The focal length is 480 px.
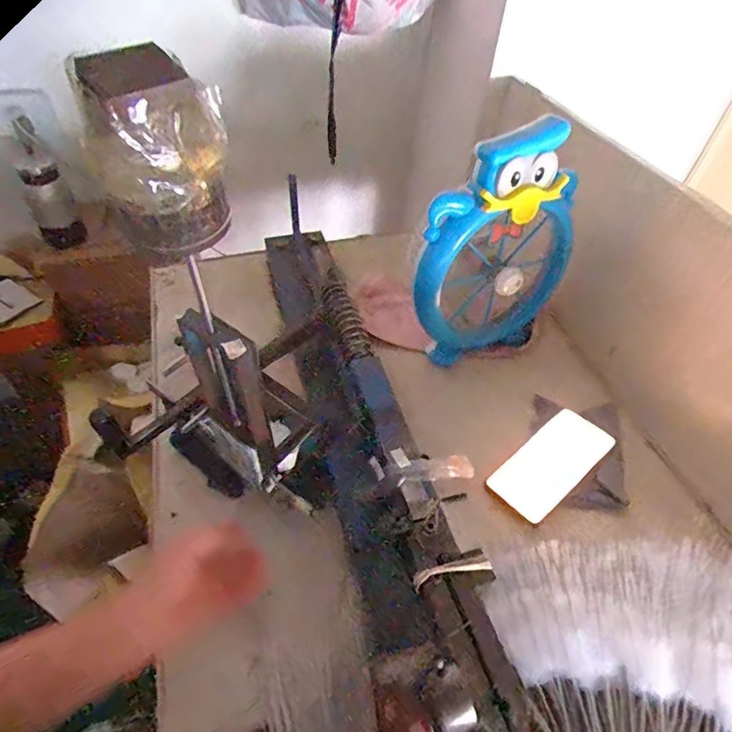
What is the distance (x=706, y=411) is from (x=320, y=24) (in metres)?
0.80

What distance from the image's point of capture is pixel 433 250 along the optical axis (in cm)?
57.9

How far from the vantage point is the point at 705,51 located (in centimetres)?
114.6

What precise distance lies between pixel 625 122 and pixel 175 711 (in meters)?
1.45

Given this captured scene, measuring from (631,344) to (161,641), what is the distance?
62.3 cm

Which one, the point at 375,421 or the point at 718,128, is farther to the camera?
the point at 718,128

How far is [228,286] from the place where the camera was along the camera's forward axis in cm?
89.3

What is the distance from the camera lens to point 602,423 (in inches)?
25.69

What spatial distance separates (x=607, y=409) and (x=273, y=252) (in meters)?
0.59

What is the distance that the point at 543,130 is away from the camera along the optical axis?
52.1 centimetres

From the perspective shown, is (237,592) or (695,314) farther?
(695,314)

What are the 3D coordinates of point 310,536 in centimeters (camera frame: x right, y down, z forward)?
(-5.4, 16.7, 47.2)

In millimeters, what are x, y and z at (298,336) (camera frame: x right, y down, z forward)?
(-85, -38, 609)

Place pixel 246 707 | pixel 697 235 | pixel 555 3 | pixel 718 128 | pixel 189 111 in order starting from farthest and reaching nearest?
1. pixel 718 128
2. pixel 555 3
3. pixel 697 235
4. pixel 246 707
5. pixel 189 111

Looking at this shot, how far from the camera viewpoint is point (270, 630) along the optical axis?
1.474 feet

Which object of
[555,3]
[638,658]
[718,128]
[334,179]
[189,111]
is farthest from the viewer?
[718,128]

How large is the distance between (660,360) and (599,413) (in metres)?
0.10

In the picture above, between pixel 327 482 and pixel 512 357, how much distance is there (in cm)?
38.2

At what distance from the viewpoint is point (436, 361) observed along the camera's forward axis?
2.353 feet

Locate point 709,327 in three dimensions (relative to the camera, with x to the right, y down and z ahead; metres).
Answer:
(0.382, -0.043, 0.538)

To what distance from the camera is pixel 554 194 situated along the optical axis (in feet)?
1.85

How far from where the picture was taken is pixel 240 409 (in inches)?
18.51

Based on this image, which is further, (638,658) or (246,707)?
(246,707)
